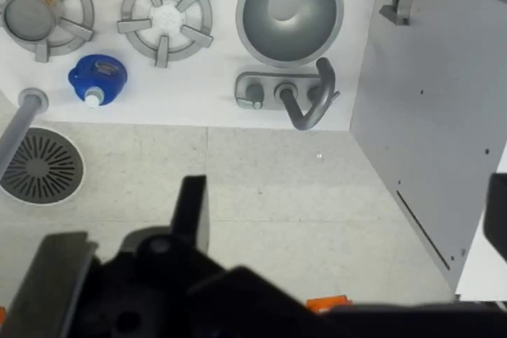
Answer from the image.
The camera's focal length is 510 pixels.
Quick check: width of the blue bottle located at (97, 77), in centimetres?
around 7.6 centimetres
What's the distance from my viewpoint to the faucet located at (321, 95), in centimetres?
around 67.4 centimetres
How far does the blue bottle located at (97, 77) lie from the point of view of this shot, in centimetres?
around 72.6 centimetres
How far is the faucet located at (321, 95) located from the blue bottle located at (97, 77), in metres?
around 0.316 metres
